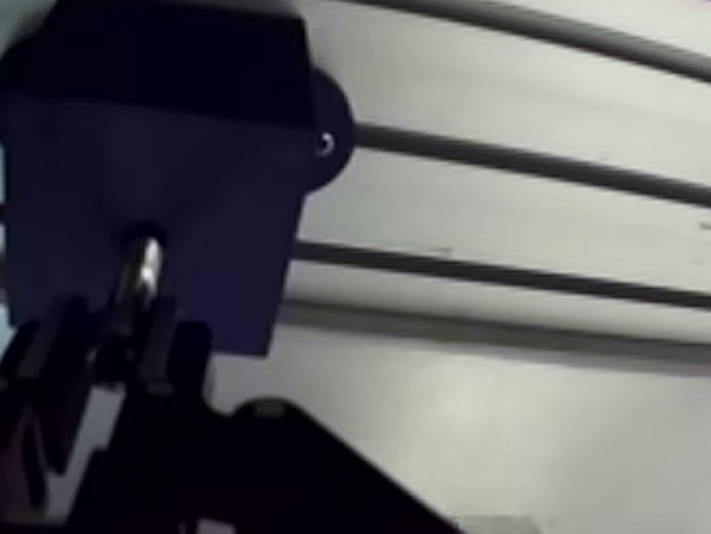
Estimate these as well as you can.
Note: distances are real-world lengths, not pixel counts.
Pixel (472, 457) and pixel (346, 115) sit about 183 mm from each other.
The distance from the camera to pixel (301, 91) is 204 mm.
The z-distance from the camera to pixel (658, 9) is 252 mm.
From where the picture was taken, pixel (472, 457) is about 370 mm away.
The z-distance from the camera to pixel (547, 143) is 281 mm.
